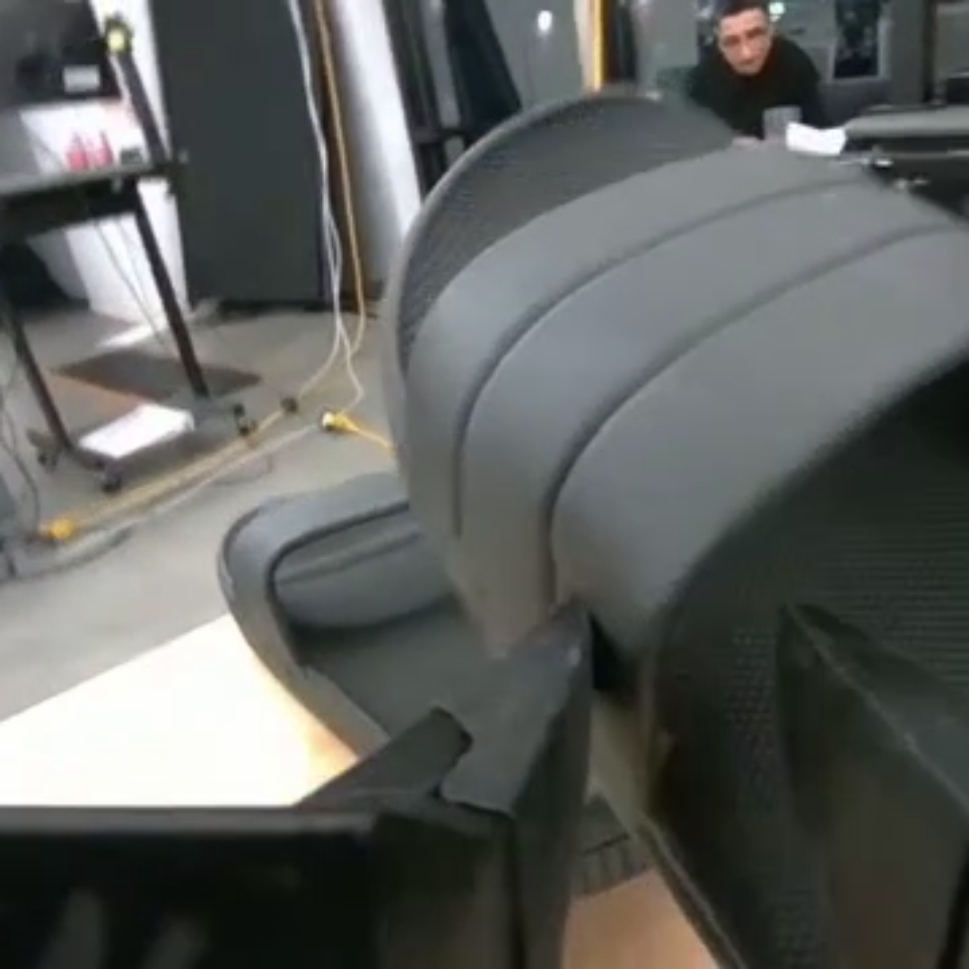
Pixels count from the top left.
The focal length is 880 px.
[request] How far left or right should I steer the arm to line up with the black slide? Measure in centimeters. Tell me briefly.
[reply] My estimate is 9.7 centimeters to the left.
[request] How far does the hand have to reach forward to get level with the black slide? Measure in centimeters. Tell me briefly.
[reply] Still 16.0 centimeters.
